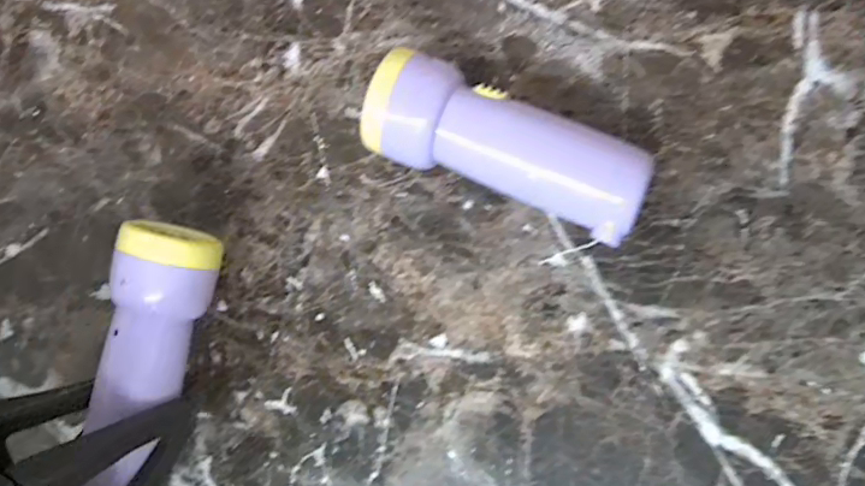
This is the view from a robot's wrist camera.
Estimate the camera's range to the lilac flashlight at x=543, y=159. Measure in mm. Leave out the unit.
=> 326
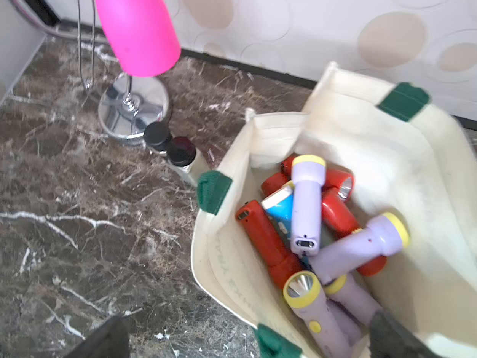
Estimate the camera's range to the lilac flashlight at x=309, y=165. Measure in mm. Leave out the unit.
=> 346
